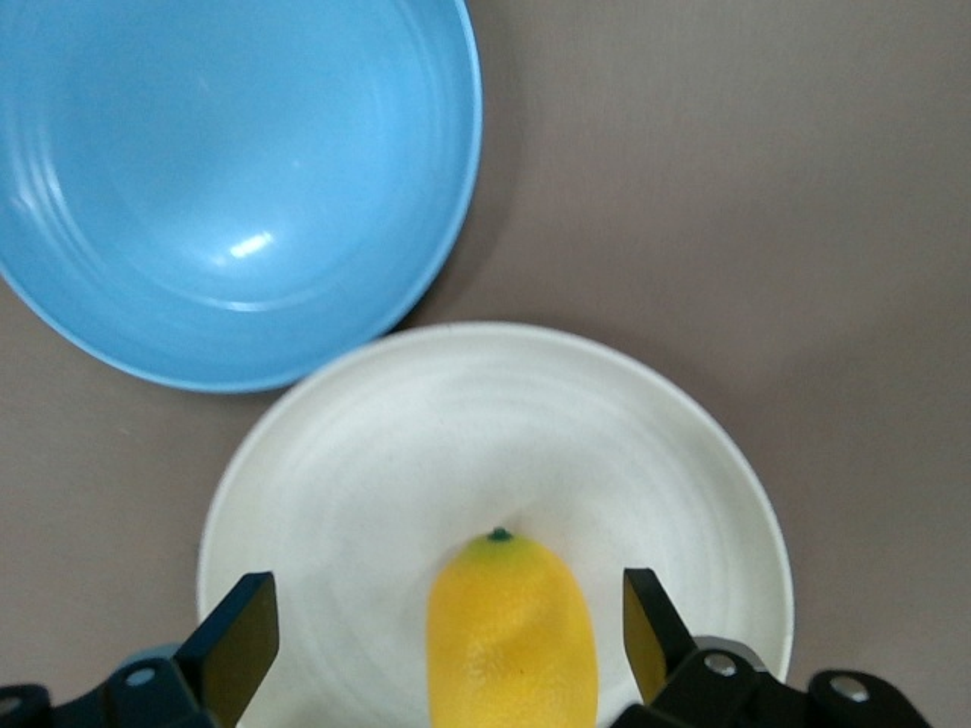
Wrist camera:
1. In the gripper frame, how far must I translate up or down so I'm aligned with the plate at pixel (378,455), in millimeters?
Up by 17 millimeters.
2. what sideways move puts the gripper in line with the lemon at pixel (510,631), in millimeters?
Right by 17 millimeters.
3. distance from camera to the lemon at pixel (510,631)?
[1] 172 millimeters
[2] 93 millimeters
[1]
4. Estimate how far the plate at pixel (378,455) sits to the left or right of the gripper tips.
[1] right by 32 millimeters
[2] left by 32 millimeters
[2]
5. From the end effector's own viewpoint, up or down to point at the lemon at pixel (510,631)?
[1] up
[2] down
[2]
